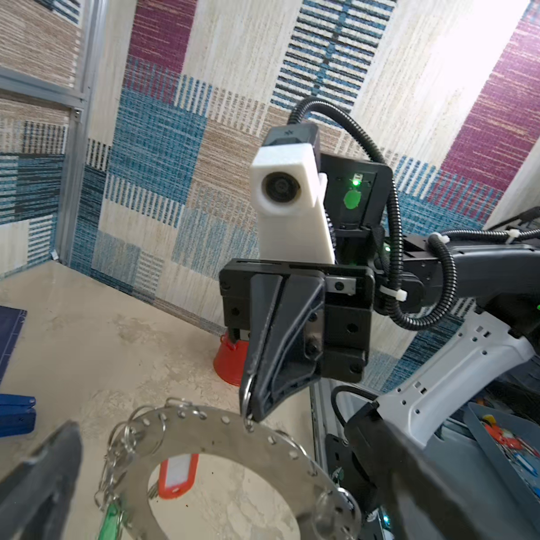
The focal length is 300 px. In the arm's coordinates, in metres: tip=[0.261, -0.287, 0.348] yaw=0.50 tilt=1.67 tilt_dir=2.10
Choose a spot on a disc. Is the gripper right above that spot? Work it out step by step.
Disc: pixel (232, 434)
Where the gripper would land: below the picture
Error right in the picture ≈ 0.015 m
Error up in the picture ≈ 0.031 m
Picture right, in the arm's axes = (cos(yaw), sin(yaw)) = (cos(0.50), sin(0.50)) = (0.878, 0.479)
Picture up, in the arm's axes = (-sin(yaw), cos(yaw)) = (-0.479, 0.878)
Move = error right · picture right + error up · picture up = 0.015 · (0.878, 0.479) + 0.031 · (-0.479, 0.878) = (-0.002, 0.034) m
New position = tip + move = (0.261, -0.287) + (-0.002, 0.034) = (0.259, -0.253) m
Length of the move = √((-0.002)² + 0.034²) = 0.034 m
Lined up (within 0.02 m)? 0.034 ≥ 0.02, so no
